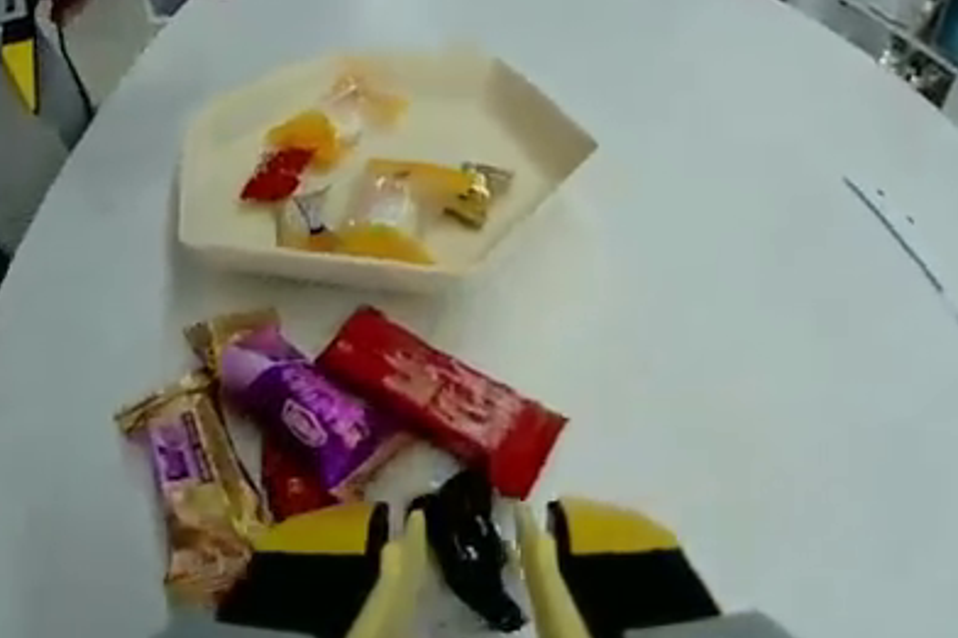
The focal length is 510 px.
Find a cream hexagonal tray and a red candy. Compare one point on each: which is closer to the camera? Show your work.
Cream hexagonal tray: at (477, 108), depth: about 31.5 cm
Red candy: at (458, 407), depth: about 16.0 cm
Depths: 16.0 < 31.5
Closer: red candy
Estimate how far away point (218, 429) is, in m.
0.143
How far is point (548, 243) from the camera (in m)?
0.242
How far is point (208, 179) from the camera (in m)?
0.239
